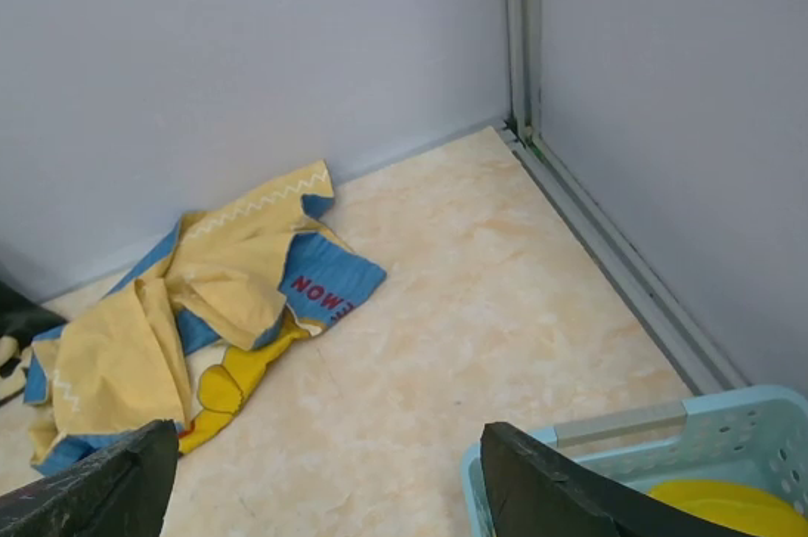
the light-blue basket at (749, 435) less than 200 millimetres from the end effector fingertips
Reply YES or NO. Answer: NO.
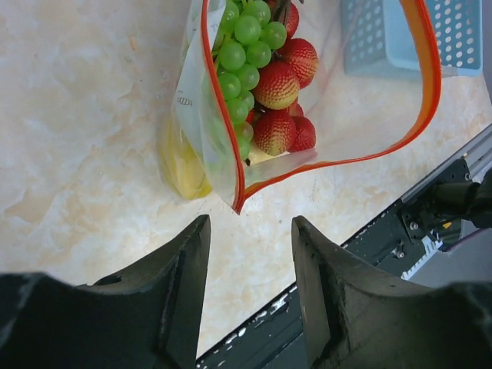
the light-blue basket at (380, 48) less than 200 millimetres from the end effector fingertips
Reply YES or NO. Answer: NO.
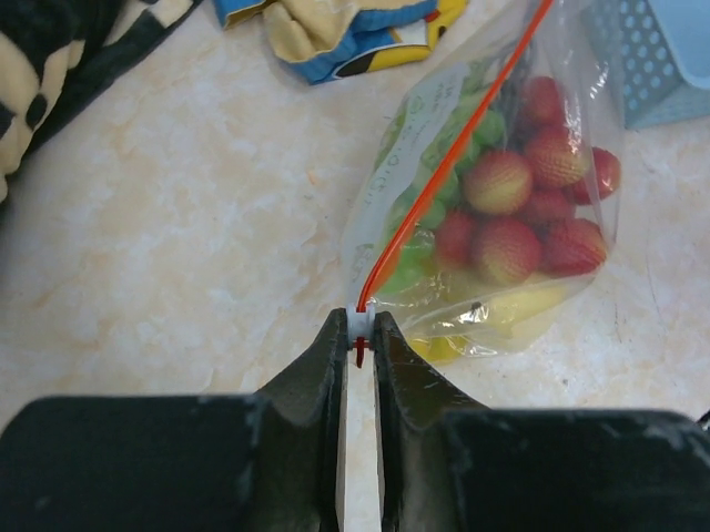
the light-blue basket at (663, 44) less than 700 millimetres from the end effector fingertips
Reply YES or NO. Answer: YES.
